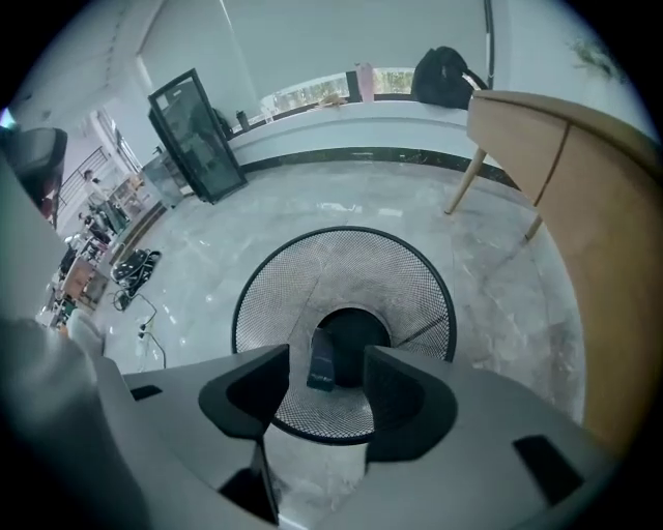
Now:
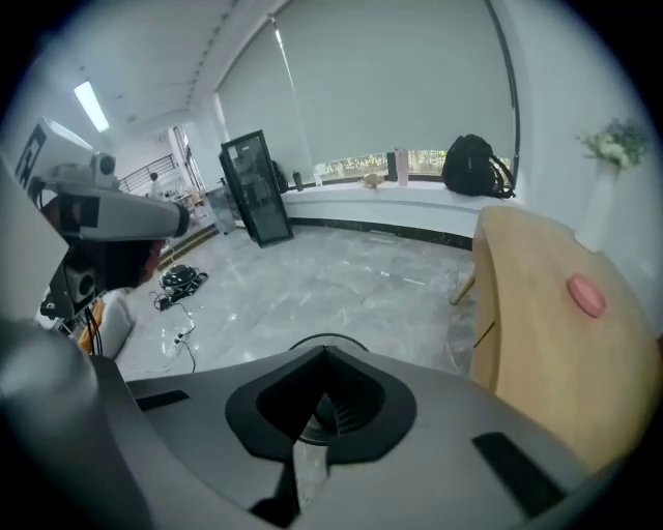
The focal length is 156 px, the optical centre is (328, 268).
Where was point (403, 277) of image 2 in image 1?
[384, 195]
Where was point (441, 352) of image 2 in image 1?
[451, 262]
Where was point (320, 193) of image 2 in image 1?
[272, 125]
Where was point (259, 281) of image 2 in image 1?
[216, 236]
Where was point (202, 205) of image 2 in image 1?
[142, 186]
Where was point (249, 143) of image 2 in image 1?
[180, 86]
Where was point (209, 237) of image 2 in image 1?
[157, 217]
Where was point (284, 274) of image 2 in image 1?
[243, 221]
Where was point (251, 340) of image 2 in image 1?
[217, 302]
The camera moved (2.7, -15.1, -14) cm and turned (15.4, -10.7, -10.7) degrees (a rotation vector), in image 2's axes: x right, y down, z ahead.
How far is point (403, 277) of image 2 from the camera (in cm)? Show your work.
In image 1: (384, 195)
Lens distortion: too large to triangulate
Estimated depth: about 81.2 cm
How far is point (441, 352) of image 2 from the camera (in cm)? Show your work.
In image 1: (451, 262)
Lens distortion: too large to triangulate
Estimated depth: about 46.1 cm
